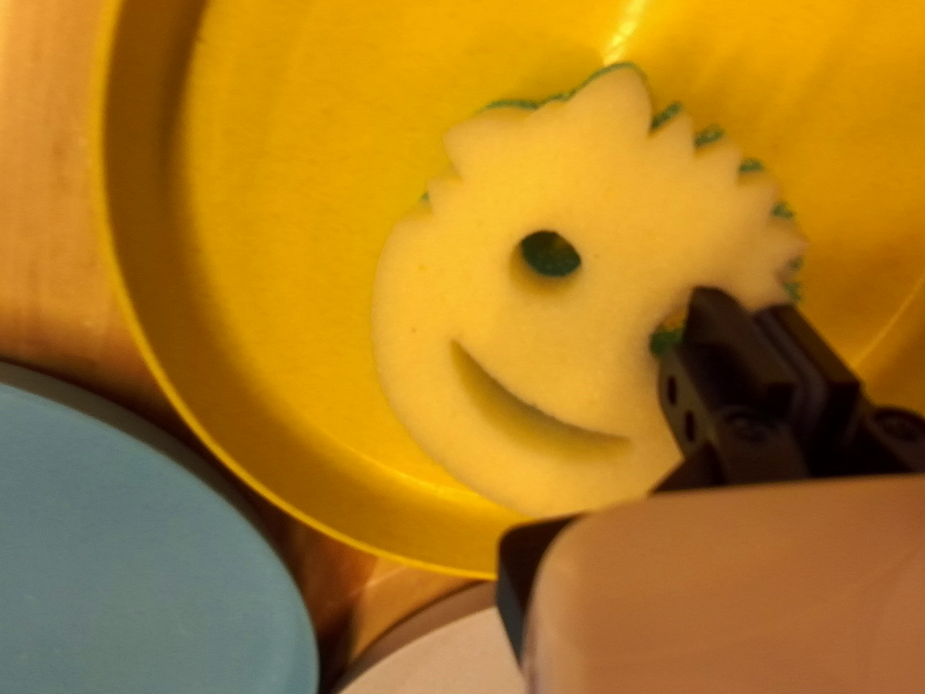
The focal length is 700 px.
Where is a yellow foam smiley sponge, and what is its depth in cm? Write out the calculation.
Location: (600, 210)
Edge pixels: (446, 469), (685, 115)
Span in the image = sqrt((685 - 446)**2 + (469 - 115)**2) = 427 px
Physical span ~ 9.4 cm
Depth = focal length * physical span / span in the image = 700 * 9.4 / 427 = 15.4 cm
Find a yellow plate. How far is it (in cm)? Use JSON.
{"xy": [902, 102], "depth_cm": 18.6}
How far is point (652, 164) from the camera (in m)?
0.140
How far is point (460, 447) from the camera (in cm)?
16.7
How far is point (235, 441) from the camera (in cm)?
19.8
